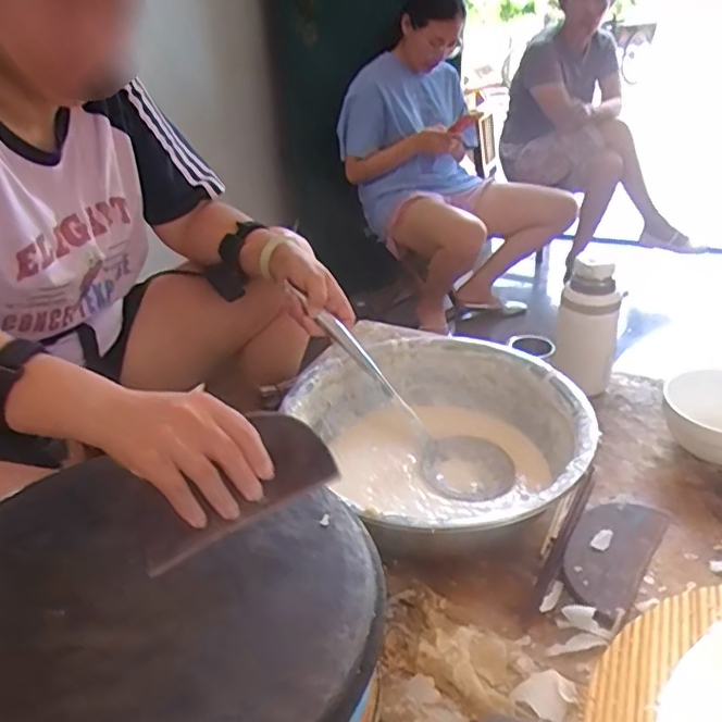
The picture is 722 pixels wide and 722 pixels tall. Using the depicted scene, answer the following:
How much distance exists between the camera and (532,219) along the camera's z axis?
7.080ft

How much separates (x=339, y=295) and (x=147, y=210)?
0.338 metres

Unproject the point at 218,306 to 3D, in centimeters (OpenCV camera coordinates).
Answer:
(-21.4, -8.2, 99.3)

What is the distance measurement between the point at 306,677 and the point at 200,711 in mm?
70

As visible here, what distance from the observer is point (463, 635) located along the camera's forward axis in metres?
0.625

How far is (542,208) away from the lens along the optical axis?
2.126 m

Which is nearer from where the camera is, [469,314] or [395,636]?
[395,636]

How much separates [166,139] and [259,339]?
0.327 metres

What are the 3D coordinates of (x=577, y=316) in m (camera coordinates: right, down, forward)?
(0.309, -0.063, 0.944)

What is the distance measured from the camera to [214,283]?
1.011 m

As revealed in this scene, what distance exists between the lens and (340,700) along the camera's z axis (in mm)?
436

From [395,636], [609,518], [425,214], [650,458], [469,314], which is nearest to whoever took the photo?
[395,636]

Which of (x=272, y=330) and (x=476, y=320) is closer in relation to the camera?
(x=272, y=330)

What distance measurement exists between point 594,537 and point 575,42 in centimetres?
207.5

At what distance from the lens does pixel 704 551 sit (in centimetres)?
72.1

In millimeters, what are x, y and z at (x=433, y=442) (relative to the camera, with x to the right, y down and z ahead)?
(92, 103, 841)

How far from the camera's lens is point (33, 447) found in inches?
22.85

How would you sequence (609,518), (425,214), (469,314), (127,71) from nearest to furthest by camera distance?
1. (609,518)
2. (127,71)
3. (425,214)
4. (469,314)

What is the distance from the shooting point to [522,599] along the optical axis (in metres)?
0.675

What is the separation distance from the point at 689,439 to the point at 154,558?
67.8 centimetres

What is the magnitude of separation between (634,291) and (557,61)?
3.039 feet

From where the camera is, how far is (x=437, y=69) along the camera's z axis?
6.625 ft

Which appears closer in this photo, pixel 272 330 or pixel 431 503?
pixel 431 503
